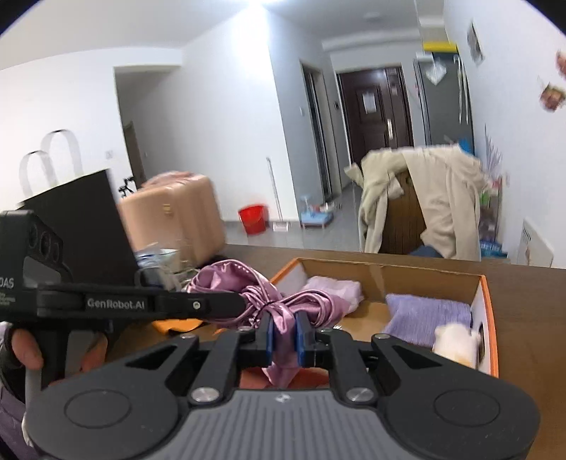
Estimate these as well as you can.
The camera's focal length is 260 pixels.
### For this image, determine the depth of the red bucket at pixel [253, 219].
roughly 3031 mm

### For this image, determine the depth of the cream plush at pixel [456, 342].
roughly 244 mm

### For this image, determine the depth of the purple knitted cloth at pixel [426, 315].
roughly 322 mm

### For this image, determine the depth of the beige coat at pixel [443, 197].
roughly 850 mm

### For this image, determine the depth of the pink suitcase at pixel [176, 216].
roughly 590 mm

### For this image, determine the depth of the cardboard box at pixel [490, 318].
roughly 238 mm

